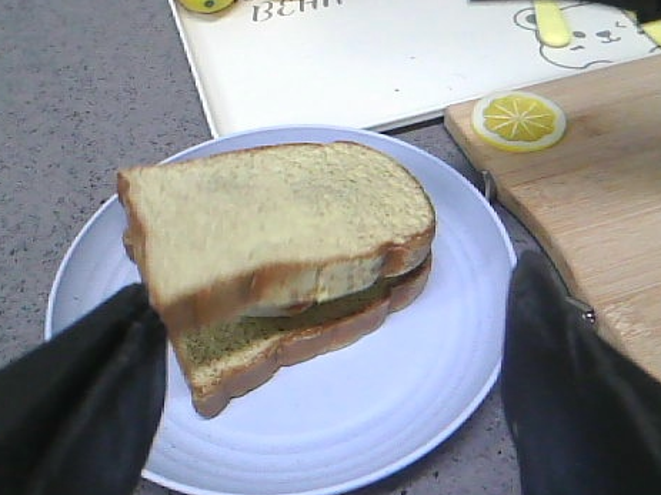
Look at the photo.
From the lens, the spot at (613,3) is about 10.5 in away.
From the lens, the spot at (43,385) is about 3.2 in away.
From the lens, the spot at (323,462) is about 12.0 in away.
From the lens, the spot at (359,420) is about 12.6 in away.
From the lens, the spot at (307,6) is about 22.6 in away.
